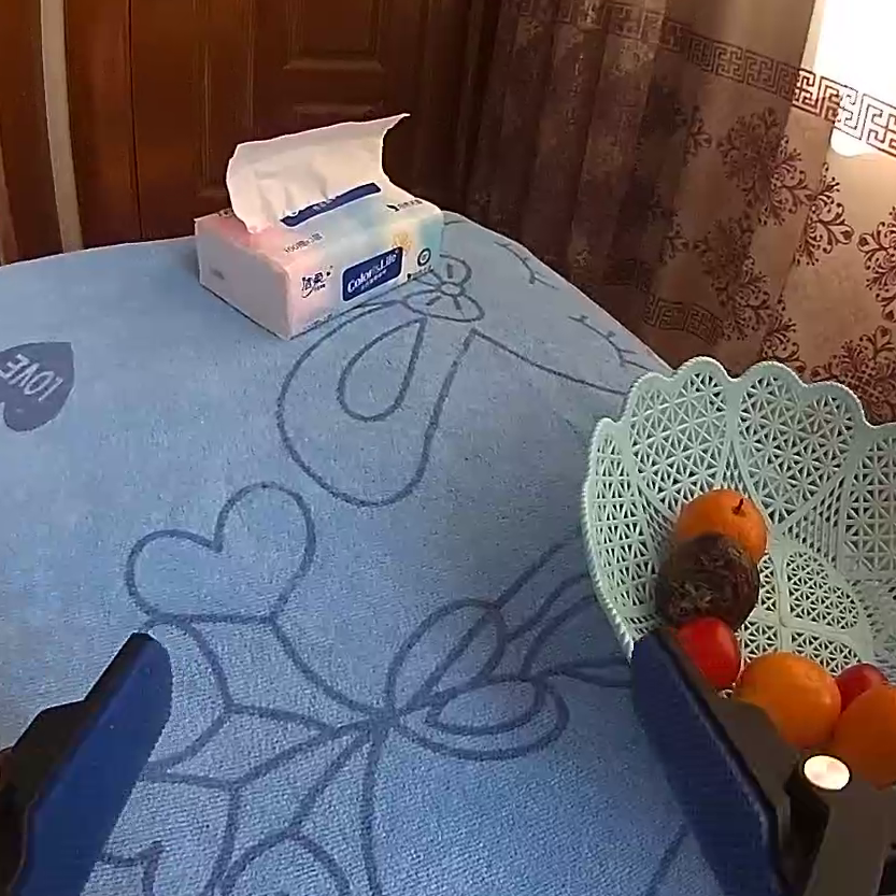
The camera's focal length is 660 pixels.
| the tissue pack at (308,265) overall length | 150 millimetres. |
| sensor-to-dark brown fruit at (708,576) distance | 217 millimetres. |
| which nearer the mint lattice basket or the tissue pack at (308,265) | The mint lattice basket. |
